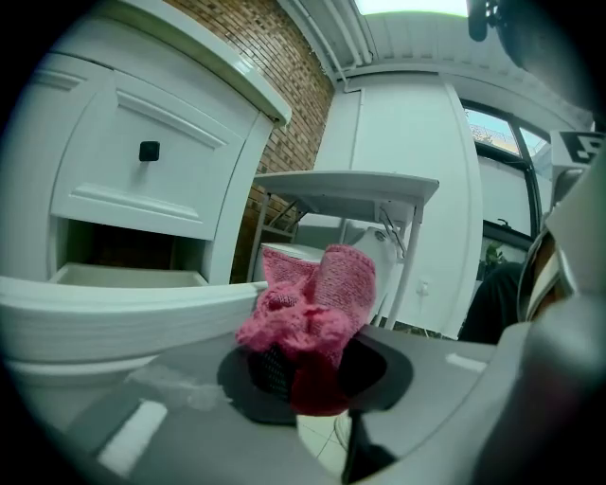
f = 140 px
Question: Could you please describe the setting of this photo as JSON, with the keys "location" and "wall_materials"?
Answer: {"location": "indoors", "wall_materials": ["brick", "white panels"]}

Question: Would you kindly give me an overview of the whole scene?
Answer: A gripper in the foreground is holding a fuzzy pink piece of fabric. To the left is white furniture with an open drawer below a closed one, and behind the fabric stands a pale table. The room has a brick wall, white panels and dark-framed windows on the right.

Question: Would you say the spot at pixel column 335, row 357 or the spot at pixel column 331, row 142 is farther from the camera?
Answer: The spot at pixel column 331, row 142.

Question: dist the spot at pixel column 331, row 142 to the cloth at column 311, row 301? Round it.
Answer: 1.58 meters.

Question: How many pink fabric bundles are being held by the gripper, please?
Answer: Just one.

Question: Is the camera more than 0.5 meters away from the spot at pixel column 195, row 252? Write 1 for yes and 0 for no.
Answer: 0

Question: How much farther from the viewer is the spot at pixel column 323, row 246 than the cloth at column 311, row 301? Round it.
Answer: 1.04 meters.

